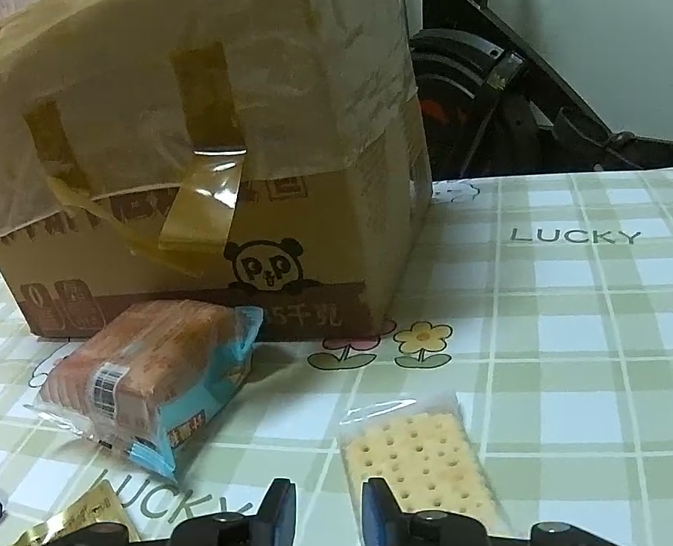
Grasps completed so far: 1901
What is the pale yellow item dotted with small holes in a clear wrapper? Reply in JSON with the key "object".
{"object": "cracker"}
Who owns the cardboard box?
I can't tell from the photo who owns the box.
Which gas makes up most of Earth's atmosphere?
Nitrogen
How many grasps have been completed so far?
So far, 1901 grasps have been completed.
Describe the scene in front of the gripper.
A taped cardboard box with a panda face stands on a green and white checked tablecloth, with a few wrapped snacks in front of it. Black gripper fingers show along the bottom edge, and a dark piece of equipment stands in the background.
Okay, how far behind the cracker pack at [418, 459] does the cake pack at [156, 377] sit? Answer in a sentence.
Depth-wise, the cake pack at [156, 377] exceeds the cracker pack at [418, 459] by 1.9 in.
